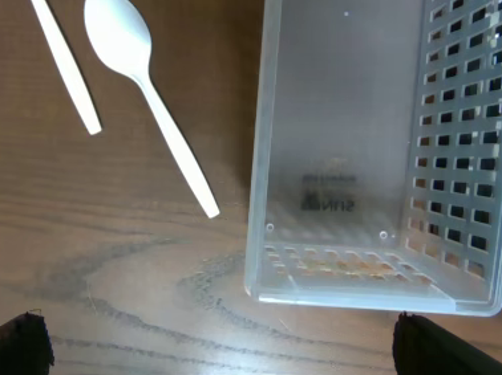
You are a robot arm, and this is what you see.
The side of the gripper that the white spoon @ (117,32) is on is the left.
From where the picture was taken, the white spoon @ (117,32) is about 28cm away.
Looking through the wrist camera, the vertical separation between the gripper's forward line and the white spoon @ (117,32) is 4cm up.
